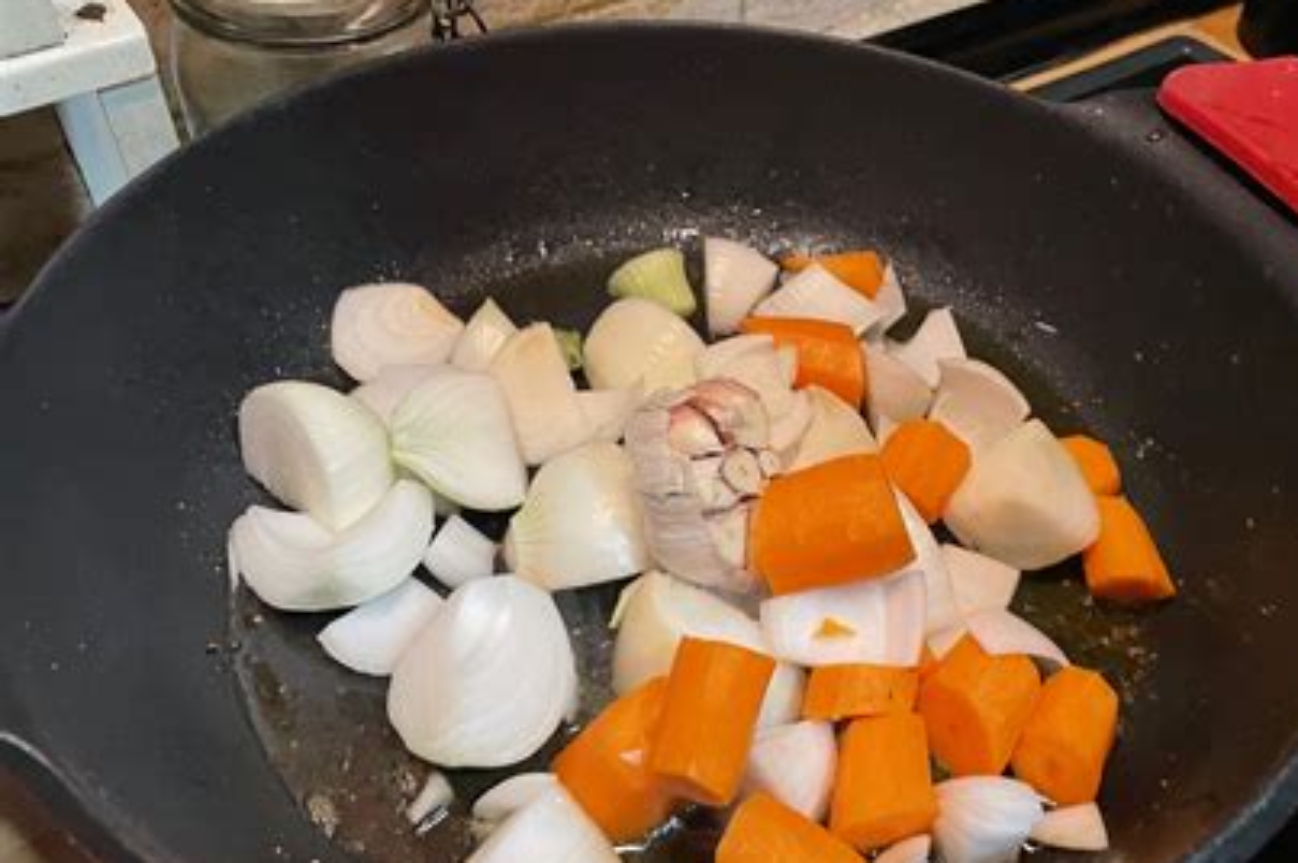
### I want to know how far the orange carrot piece at (710, 719) is from the surface at (513, 748).
~55 millimetres

### Say the depth of the orange carrot piece at (710, 719).
~490 millimetres

### How much distance separates the camera from the surface at (513, 748)?
~514 millimetres

